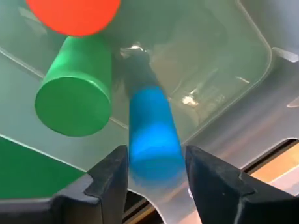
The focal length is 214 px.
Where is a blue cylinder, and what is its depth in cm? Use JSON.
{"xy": [151, 140], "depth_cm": 10.5}
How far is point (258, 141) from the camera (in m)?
0.149
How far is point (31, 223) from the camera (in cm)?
3.7
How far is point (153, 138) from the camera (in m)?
0.106
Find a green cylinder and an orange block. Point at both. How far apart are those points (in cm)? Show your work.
Green cylinder: pixel (76, 88), depth ~ 8.5 cm
Orange block: pixel (76, 15), depth ~ 6.9 cm
Difference across the image ~ 2.2 cm
Depth difference = 8.5 - 6.9 = 1.6 cm
Distance = sqrt(difference across the image**2 + depth difference**2) = sqrt(2.2**2 + 1.6**2) = 2.7 cm
